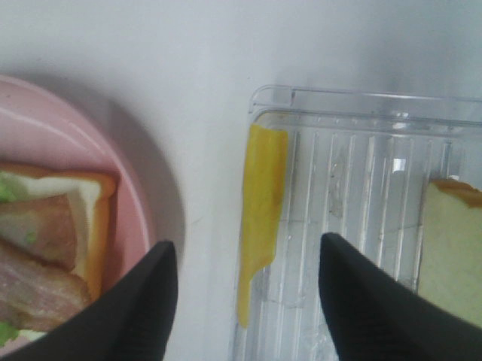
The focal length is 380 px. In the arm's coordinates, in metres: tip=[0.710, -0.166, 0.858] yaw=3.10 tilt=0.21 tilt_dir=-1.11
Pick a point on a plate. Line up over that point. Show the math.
Plate: pixel (44, 133)
Spot straight below the gripper: (252, 200)
Offset right in the image ~ -0.132 m
Offset up in the image ~ 0.029 m
Image right, in the arm's axes = (cos(yaw), sin(yaw)) = (cos(3.10), sin(3.10)) = (-0.999, 0.042)
Image up, in the arm's axes = (-sin(yaw), cos(yaw)) = (-0.042, -0.999)
Move = offset right * image right + offset up * image up = -0.132 * (-0.999, 0.042) + 0.029 * (-0.042, -0.999) = (0.131, -0.035) m
Target = tip + move = (0.710, -0.166) + (0.131, -0.035) = (0.841, -0.201) m
Distance to move = sqrt(0.131**2 + (-0.035)**2) = 0.136 m
Already lined up (within 0.02 m)? 0.136 >= 0.02, so no
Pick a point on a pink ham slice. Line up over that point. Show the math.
Pink ham slice: pixel (39, 226)
Spot straight below the gripper: (252, 200)
Offset right in the image ~ -0.117 m
Offset up in the image ~ -0.019 m
Image right, in the arm's axes = (cos(yaw), sin(yaw)) = (cos(3.10), sin(3.10)) = (-0.999, 0.042)
Image up, in the arm's axes = (-sin(yaw), cos(yaw)) = (-0.042, -0.999)
Move = offset right * image right + offset up * image up = -0.117 * (-0.999, 0.042) + (-0.019) * (-0.042, -0.999) = (0.118, 0.014) m
Target = tip + move = (0.710, -0.166) + (0.118, 0.014) = (0.828, -0.152) m
Distance to move = sqrt(0.118**2 + 0.014**2) = 0.119 m
Already lined up (within 0.02 m)? 0.119 >= 0.02, so no
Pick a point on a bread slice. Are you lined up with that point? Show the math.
Bread slice: pixel (450, 266)
Spot straight below the gripper: (252, 200)
Offset right in the image ~ 0.100 m
Offset up in the image ~ -0.030 m
Image right, in the arm's axes = (cos(yaw), sin(yaw)) = (cos(3.10), sin(3.10)) = (-0.999, 0.042)
Image up, in the arm's axes = (-sin(yaw), cos(yaw)) = (-0.042, -0.999)
Move = offset right * image right + offset up * image up = 0.100 * (-0.999, 0.042) + (-0.030) * (-0.042, -0.999) = (-0.099, 0.034) m
Target = tip + move = (0.710, -0.166) + (-0.099, 0.034) = (0.611, -0.132) m
Distance to move = sqrt((-0.099)**2 + 0.034**2) = 0.105 m
Lined up (within 0.02 m)? 0.105 >= 0.02, so no
